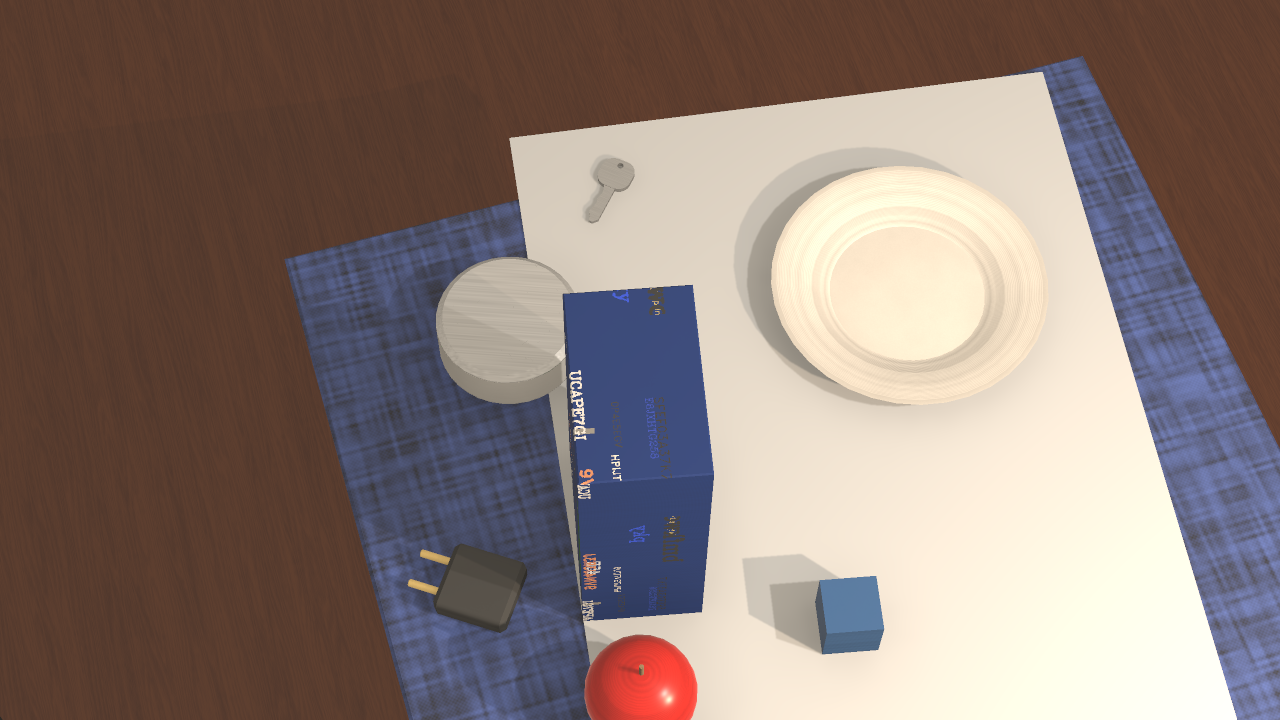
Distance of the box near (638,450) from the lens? 1.07 m
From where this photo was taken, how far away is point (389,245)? 1.33 m
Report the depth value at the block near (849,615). 1.18 m
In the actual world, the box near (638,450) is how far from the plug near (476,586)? 0.19 m
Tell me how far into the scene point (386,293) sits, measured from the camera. 1.32 m
